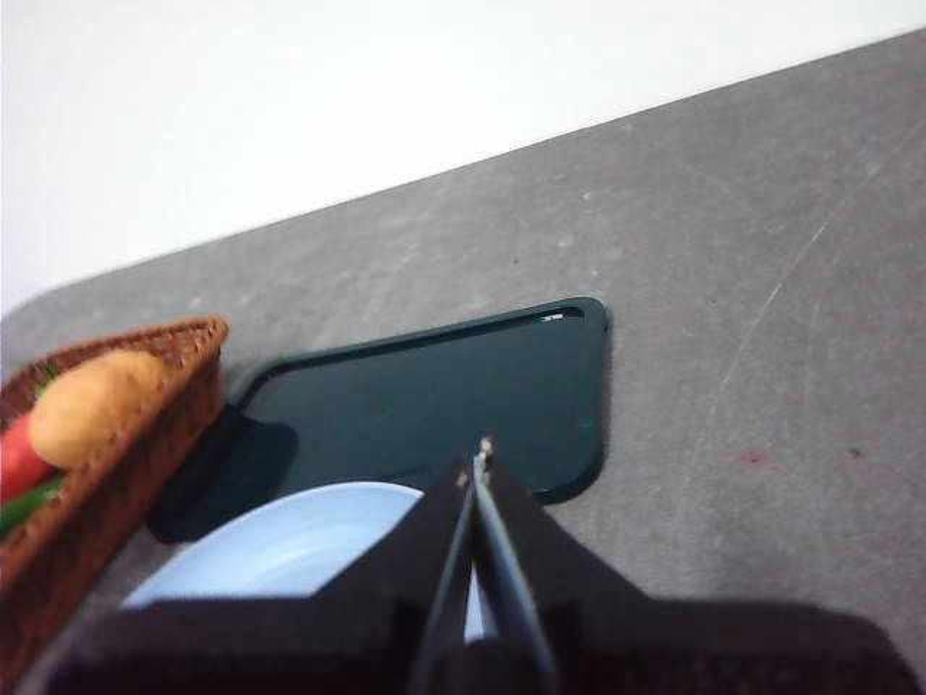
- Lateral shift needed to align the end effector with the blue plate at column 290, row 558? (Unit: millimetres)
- left by 91 millimetres
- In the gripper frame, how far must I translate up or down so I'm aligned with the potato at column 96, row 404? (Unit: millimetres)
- down by 111 millimetres
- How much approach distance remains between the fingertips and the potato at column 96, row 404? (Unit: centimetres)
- 25.4 centimetres
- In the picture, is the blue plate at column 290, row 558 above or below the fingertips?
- below
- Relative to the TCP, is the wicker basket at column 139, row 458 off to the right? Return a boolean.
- false
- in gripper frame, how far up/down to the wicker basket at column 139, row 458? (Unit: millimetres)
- down by 122 millimetres
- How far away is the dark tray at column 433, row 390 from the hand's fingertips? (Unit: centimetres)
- 26.5 centimetres
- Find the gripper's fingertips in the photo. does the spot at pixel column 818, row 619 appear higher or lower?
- lower
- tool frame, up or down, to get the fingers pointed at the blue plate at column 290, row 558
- down
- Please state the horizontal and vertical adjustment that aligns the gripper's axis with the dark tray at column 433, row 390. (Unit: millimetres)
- left by 24 millimetres and down by 97 millimetres
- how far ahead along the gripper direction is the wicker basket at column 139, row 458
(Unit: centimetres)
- 20.9 centimetres
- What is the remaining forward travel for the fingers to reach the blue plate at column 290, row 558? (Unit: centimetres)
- 14.8 centimetres
